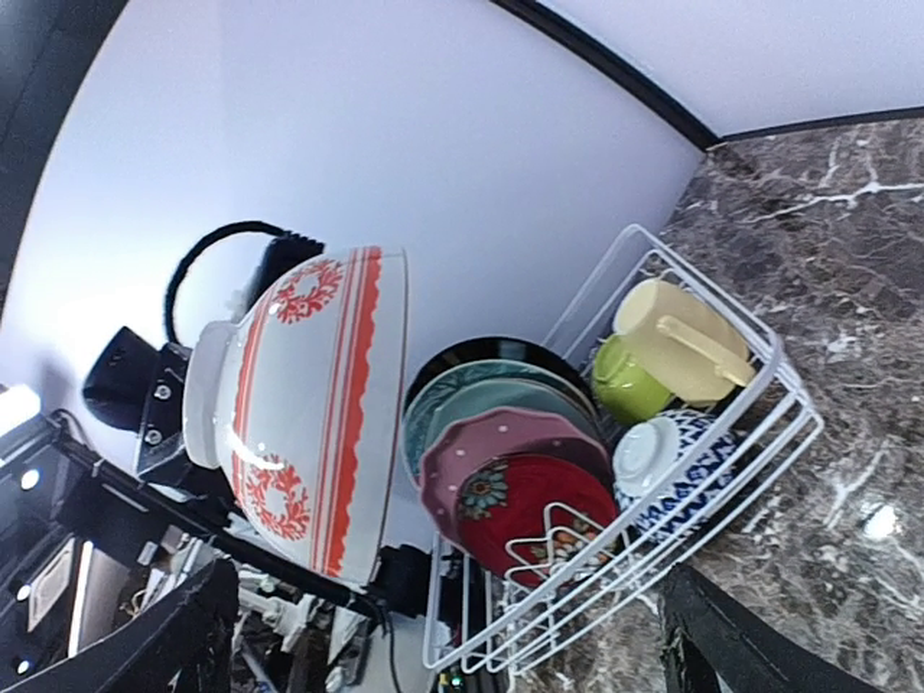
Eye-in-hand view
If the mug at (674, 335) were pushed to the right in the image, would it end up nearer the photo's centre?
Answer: no
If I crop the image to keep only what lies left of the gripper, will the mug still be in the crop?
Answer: no
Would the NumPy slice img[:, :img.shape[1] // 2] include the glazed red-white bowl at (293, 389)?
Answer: yes
